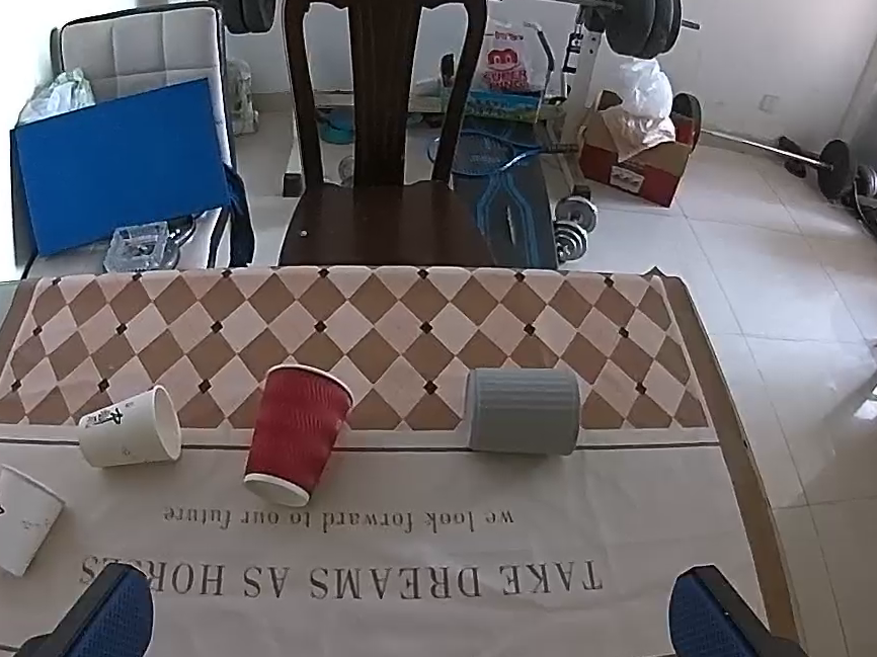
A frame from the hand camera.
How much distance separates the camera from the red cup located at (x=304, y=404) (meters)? Roughly 0.56 meters from the viewpoint.
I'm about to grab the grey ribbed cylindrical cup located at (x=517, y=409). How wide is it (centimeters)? 11 centimeters
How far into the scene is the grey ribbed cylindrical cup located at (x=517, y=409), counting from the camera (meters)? The camera is 0.57 meters from the grey ribbed cylindrical cup located at (x=517, y=409).
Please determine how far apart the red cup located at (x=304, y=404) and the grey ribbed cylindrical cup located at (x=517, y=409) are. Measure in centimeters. It comes to 20 centimeters.
